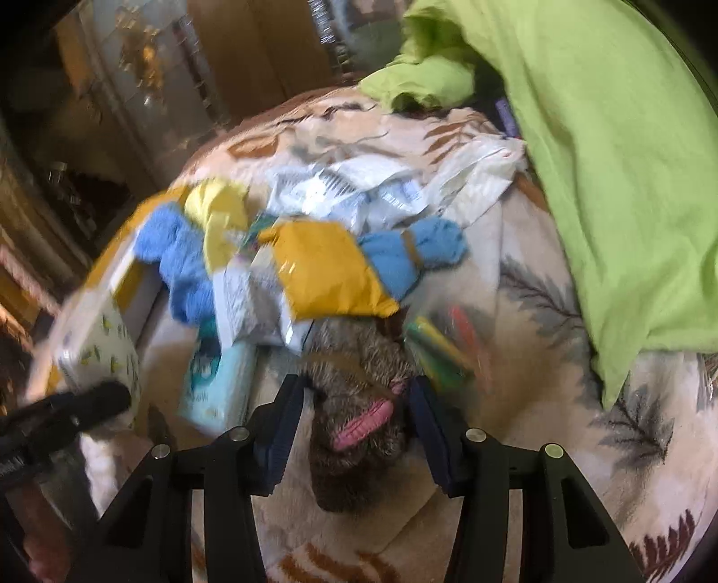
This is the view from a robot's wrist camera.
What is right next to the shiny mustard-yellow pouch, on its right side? A rolled-up blue cloth with a brown band around it is just to the right of the pouch.
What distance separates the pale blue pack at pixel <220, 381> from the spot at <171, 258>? 115 mm.
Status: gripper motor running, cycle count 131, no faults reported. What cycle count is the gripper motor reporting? 131 cycles
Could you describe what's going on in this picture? A black two-fingered gripper reaches towards a fuzzy grey-brown bundle with a pink strip on it. Around the bundle is a jumble of plastic packets, rolled cloths and small boxes. A bright green cloth hangs down on the right, and dark wooden furniture stands behind.
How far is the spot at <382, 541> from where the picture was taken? 100 mm.
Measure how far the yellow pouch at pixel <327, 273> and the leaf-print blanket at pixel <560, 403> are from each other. 155 mm.
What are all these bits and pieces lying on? They are lying on a pale blanket printed with brown and grey leaves.
